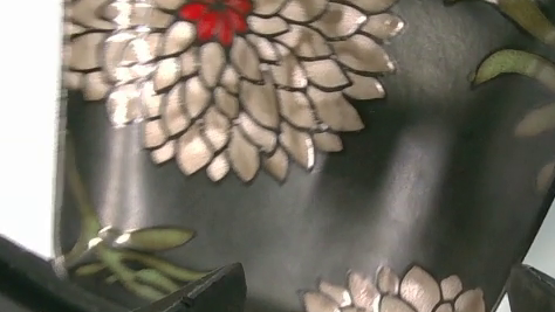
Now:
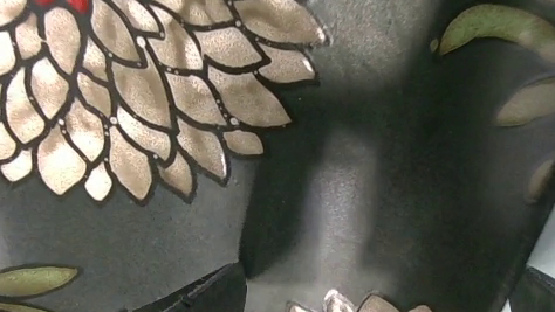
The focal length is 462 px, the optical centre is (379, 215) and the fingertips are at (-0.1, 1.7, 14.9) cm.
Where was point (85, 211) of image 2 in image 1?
[206, 187]
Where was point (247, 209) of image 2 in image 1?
[324, 192]
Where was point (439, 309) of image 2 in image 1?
[466, 277]
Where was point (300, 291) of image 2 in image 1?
[358, 260]
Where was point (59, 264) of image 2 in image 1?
[181, 227]
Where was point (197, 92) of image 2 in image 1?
[298, 104]
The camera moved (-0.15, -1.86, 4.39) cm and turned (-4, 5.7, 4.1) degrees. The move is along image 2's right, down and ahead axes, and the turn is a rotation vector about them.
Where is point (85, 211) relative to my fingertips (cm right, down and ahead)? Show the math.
Same point in image 1: (206, 187)
Lens distortion: small
Without the rotation = (206, 187) rotated by (4, -5.7, -4.1) degrees = (147, 167)
Shift in x = 147 - 85 = 62 px
Pixels from centre = 147 - 379 = -232 px
Depth = (focal length * move right - pixels from centre * move ahead) / shift = (462 * (-0.15) - (-232) * 4.39) / 62 = (-69.3 - (-1018.48)) / 62 = 949.18 / 62 = 15.3 cm
Right of the camera: about -9.9 cm
Down from the camera: about -0.1 cm
From the fingertips = (right, down, depth) - fingertips = (-9.9, -0.1, 15.3) - (-0.1, 1.7, 14.9) = (-9.8, -1.8, 0.4) cm
Is that point where the fingertips would close? no
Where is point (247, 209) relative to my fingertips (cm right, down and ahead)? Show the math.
Same point in image 1: (324, 192)
Lens distortion: small
Without the rotation = (324, 192) rotated by (4, -5.7, -4.1) degrees = (274, 165)
Shift in y = 165 - 209 = -44 px
Pixels from centre = 165 - 215 = -50 px
Depth = (focal length * move down - pixels from centre * move ahead) / shift = (462 * (-1.86) - (-50) * 4.39) / (-44) = (-859.32 - (-219.5)) / (-44) = -639.82 / (-44) = 14.5 cm
Right of the camera = (x - centre x) * depth / focal length = (247 - 379) * 14.5 / 462 = -4.1 cm
Down from the camera = (y - centre y) * depth / focal length = (209 - 215) * 14.5 / 462 = -0.2 cm
From the fingertips = (right, down, depth) - fingertips = (-4.1, -0.2, 14.5) - (-0.1, 1.7, 14.9) = (-4.0, -1.9, -0.4) cm
Is that point where the fingertips would close? maybe
